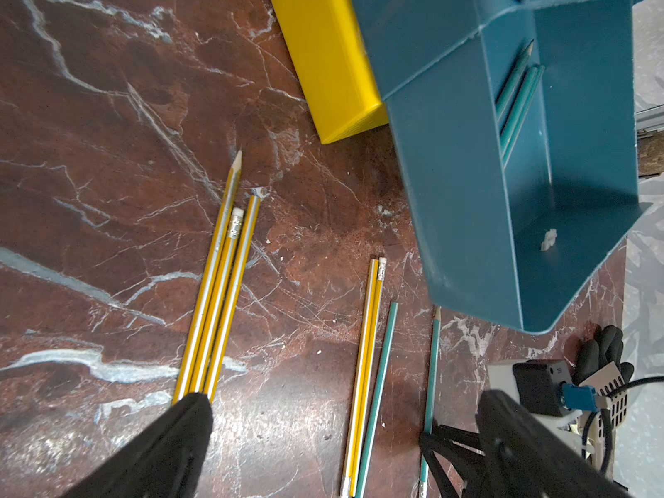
L/R offset to the yellow tier at <330, 69> from the tips? Use centimetres.
0.8 cm to the left, approximately.
Estimate the camera's range to the yellow tier at <330, 69>. Use centimetres.
17.2 cm or so.
tell me up or down in the wrist image to point at the yellow tier at <330, 69>
In the picture, up.
